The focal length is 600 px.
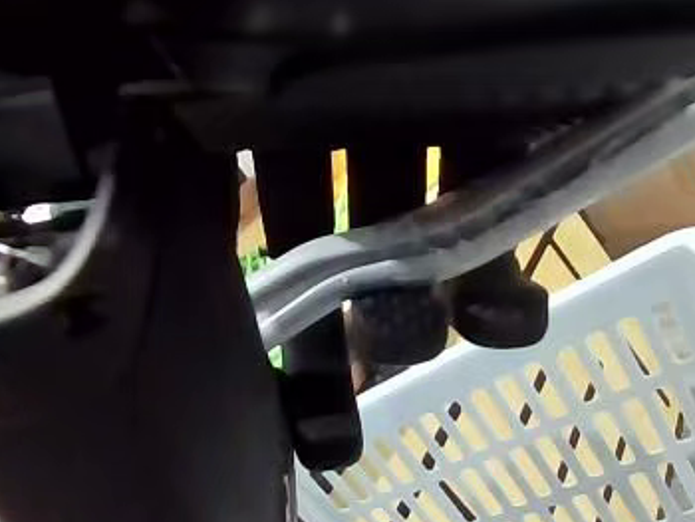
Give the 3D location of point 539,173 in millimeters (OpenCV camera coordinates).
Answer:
(23, -10, 75)

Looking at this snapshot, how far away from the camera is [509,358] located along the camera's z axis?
30.0 centimetres

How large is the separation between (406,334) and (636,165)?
1.87 inches

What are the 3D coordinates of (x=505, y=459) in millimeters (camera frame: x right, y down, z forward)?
(84, 106, 321)

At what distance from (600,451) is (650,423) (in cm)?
2.8

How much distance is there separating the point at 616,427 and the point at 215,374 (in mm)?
287

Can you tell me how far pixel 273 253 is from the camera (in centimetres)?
10.6

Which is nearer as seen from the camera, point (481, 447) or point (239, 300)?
point (239, 300)

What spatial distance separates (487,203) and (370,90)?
0.028 m

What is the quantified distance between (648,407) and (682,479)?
42mm

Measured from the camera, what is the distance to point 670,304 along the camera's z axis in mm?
277

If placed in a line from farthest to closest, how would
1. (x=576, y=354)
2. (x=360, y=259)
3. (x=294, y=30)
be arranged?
(x=576, y=354), (x=360, y=259), (x=294, y=30)

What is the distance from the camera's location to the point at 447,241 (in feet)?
0.266

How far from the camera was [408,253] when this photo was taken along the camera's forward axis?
8.3 centimetres

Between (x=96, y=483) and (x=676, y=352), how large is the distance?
0.283m

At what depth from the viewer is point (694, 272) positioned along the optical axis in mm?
261

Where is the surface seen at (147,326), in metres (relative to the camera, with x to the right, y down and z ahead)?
(-0.019, 0.006, 0.057)

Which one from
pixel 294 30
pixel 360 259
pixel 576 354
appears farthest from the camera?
pixel 576 354

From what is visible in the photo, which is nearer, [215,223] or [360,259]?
[215,223]

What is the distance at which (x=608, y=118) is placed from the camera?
0.234 feet

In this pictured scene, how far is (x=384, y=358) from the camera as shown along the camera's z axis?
0.112 meters

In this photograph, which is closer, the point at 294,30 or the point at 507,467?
the point at 294,30

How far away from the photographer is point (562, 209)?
7.7 centimetres
